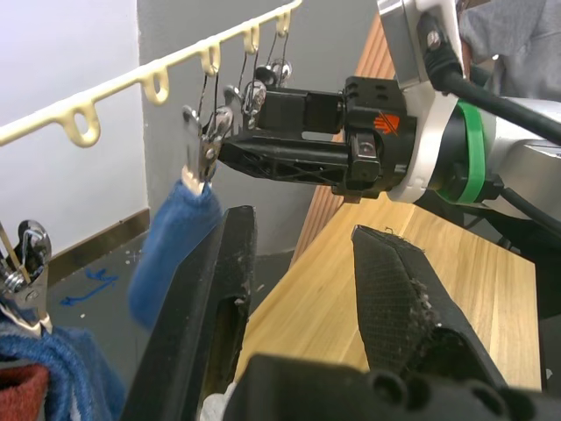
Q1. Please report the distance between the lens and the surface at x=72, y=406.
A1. Roughly 13.5 centimeters.

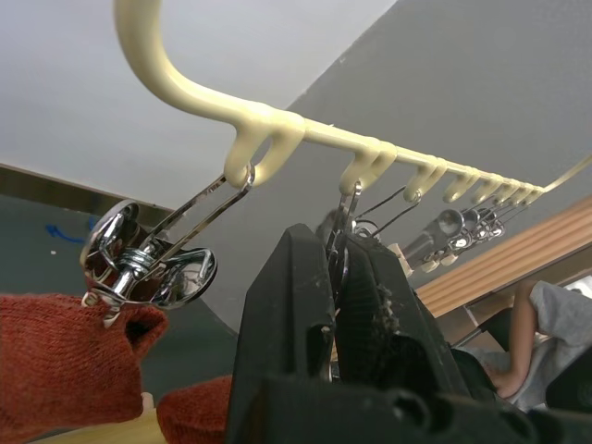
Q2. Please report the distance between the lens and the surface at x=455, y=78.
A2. Roughly 60.4 centimeters.

